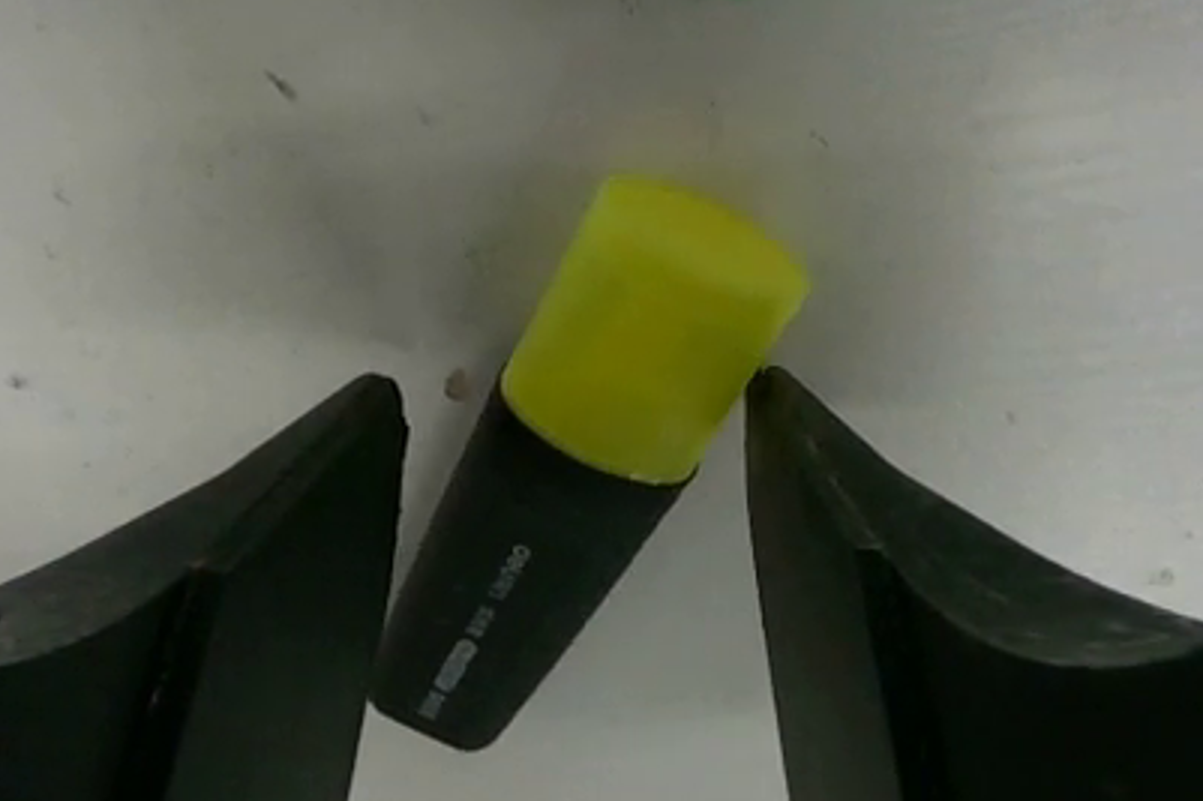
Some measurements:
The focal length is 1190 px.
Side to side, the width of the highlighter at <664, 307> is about 2.7 centimetres.
